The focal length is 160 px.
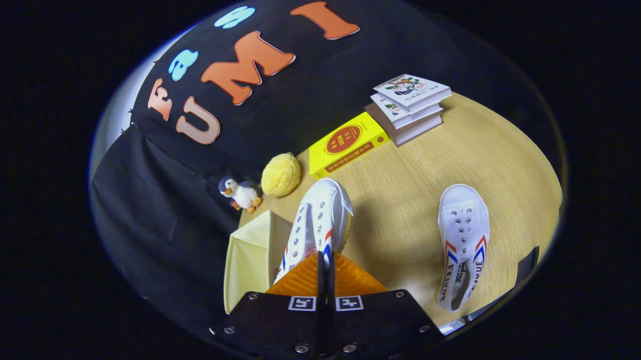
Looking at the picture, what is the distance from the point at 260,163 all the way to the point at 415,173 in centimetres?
81.5

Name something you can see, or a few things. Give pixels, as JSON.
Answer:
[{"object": "white canvas shoe", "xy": [463, 245]}, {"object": "pale yellow box", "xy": [253, 255]}]

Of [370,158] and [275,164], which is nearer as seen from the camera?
[370,158]

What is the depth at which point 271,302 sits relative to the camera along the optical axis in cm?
6.1

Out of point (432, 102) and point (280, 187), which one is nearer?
point (432, 102)

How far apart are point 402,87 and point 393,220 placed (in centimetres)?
45.0

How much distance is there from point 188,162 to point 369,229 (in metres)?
1.187

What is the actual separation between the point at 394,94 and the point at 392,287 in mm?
530

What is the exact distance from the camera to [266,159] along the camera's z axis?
0.862m

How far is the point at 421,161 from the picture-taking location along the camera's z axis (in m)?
0.316

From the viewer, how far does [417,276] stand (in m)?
0.186

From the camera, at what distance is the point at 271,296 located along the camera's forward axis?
66 millimetres

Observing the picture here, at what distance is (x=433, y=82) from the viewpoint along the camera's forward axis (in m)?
0.288

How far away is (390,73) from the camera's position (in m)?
0.490

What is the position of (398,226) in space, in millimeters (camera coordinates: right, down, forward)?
(132, 83, 267)

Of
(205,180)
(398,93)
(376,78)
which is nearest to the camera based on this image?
(398,93)

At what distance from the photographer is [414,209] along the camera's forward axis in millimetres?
267

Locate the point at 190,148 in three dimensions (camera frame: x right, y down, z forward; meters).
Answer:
(-0.853, -0.278, 0.746)
